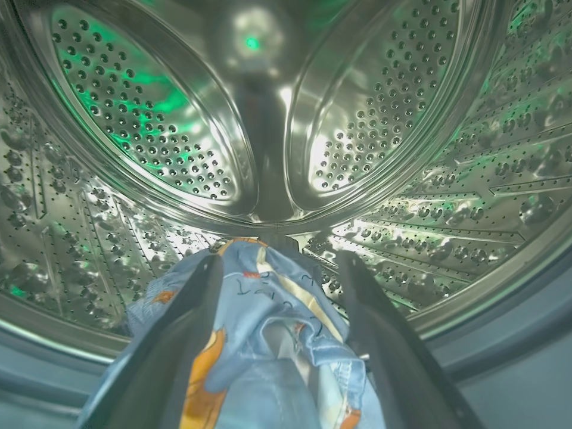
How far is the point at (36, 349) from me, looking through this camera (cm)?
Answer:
15.4 cm
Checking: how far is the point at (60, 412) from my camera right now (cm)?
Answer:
14.5 cm
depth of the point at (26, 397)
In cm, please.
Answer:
13.7 cm
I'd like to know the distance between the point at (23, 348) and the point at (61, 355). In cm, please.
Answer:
2.0 cm
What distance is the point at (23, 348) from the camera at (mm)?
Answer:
149 mm
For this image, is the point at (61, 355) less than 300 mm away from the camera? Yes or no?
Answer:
yes
